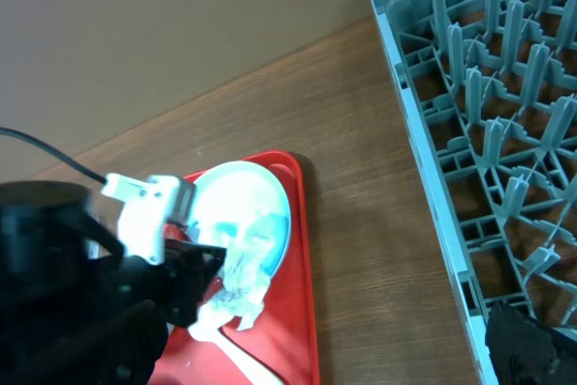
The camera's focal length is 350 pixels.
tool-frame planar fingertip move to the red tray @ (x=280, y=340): 0.047m left, 0.228m down
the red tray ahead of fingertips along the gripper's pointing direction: 0.199m
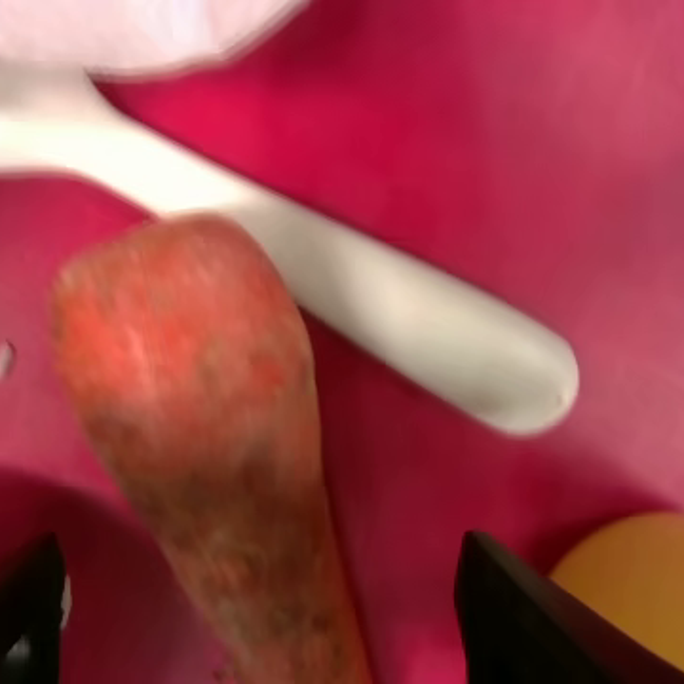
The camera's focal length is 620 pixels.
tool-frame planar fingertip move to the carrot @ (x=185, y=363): 0.010m left, 0.033m up
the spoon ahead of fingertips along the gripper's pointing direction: 0.033m
